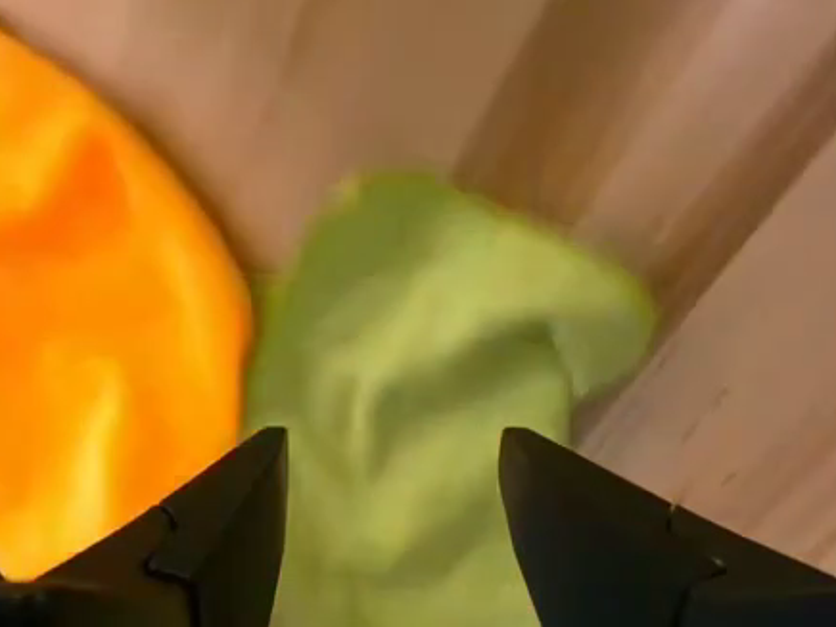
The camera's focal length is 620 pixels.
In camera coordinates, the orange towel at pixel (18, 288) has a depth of 27 centimeters.
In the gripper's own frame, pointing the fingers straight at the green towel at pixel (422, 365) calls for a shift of 2 centimeters to the right and 2 centimeters down.
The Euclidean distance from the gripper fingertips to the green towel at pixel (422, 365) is 11 centimeters.
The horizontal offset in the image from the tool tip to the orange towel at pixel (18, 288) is 15 centimeters to the left.
